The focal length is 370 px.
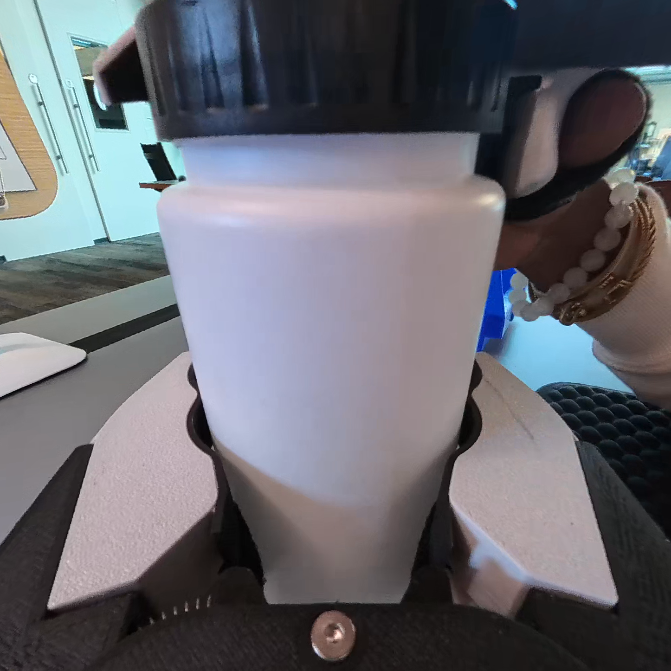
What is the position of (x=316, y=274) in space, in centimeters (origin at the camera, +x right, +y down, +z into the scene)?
(-0.3, -0.8, 5.7)

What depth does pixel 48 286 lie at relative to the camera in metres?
3.125

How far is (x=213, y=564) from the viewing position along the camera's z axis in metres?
0.066

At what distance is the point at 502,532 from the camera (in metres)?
0.062

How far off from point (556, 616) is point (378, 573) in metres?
0.049

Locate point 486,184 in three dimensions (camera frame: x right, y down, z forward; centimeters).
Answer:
(2.5, -2.4, 6.6)

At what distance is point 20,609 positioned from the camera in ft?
0.169

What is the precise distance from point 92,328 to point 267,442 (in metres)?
0.527

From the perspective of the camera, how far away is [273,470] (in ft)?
0.249

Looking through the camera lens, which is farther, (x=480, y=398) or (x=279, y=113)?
(x=480, y=398)

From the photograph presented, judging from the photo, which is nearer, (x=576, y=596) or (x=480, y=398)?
(x=576, y=596)

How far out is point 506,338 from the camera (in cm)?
45.2

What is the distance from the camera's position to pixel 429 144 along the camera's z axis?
57mm

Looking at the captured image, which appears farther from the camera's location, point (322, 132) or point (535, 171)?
point (535, 171)

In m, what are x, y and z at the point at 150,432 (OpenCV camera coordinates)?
(-0.044, 0.024, 0.086)

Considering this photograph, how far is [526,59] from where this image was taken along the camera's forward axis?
0.293 ft

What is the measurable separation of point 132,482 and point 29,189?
449 mm

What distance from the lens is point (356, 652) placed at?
0.143ft

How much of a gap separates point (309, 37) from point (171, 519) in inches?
2.98

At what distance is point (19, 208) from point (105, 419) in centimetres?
23.9

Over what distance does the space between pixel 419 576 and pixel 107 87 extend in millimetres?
108
